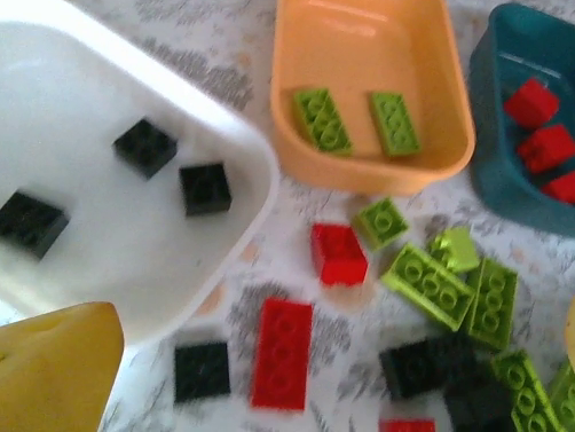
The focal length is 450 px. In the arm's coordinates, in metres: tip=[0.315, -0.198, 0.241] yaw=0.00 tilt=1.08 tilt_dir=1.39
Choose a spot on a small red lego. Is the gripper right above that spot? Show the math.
Small red lego: pixel (338, 257)
Spot straight below the gripper: (229, 411)
Offset right in the image ~ 0.059 m
Offset up in the image ~ 0.091 m
Image right, in the arm's axes = (cos(yaw), sin(yaw)) = (cos(0.00), sin(0.00)) = (1.000, 0.000)
Image up, in the arm's axes = (-sin(yaw), cos(yaw)) = (0.000, 1.000)
Move = offset right * image right + offset up * image up = 0.059 * (1.000, 0.000) + 0.091 * (0.000, 1.000) = (0.059, 0.091) m
New position = tip + move = (0.315, -0.198) + (0.059, 0.091) = (0.374, -0.107) m
Distance to move = sqrt(0.059**2 + 0.091**2) = 0.108 m
Lined up (within 0.02 m)? 0.108 >= 0.02, so no
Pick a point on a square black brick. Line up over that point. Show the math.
Square black brick: pixel (28, 222)
Spot straight below the gripper: (229, 411)
Offset right in the image ~ -0.135 m
Offset up in the image ~ 0.096 m
Image right, in the arm's axes = (cos(yaw), sin(yaw)) = (cos(0.00), sin(0.00)) = (1.000, 0.000)
Image up, in the arm's axes = (-sin(yaw), cos(yaw)) = (0.000, 1.000)
Move = offset right * image right + offset up * image up = -0.135 * (1.000, 0.000) + 0.096 * (0.000, 1.000) = (-0.135, 0.096) m
New position = tip + move = (0.315, -0.198) + (-0.135, 0.096) = (0.180, -0.102) m
Distance to move = sqrt((-0.135)**2 + 0.096**2) = 0.166 m
Lined up already (within 0.02 m)? 0.166 >= 0.02, so no
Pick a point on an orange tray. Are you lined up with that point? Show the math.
Orange tray: pixel (364, 25)
Spot straight below the gripper: (229, 411)
Offset right in the image ~ 0.098 m
Offset up in the image ~ 0.360 m
Image right, in the arm's axes = (cos(yaw), sin(yaw)) = (cos(0.00), sin(0.00)) = (1.000, 0.000)
Image up, in the arm's axes = (-sin(yaw), cos(yaw)) = (0.000, 1.000)
Move = offset right * image right + offset up * image up = 0.098 * (1.000, 0.000) + 0.360 * (0.000, 1.000) = (0.098, 0.360) m
New position = tip + move = (0.315, -0.198) + (0.098, 0.360) = (0.413, 0.162) m
Distance to move = sqrt(0.098**2 + 0.360**2) = 0.373 m
Lined up (within 0.02 m)? 0.373 >= 0.02, so no
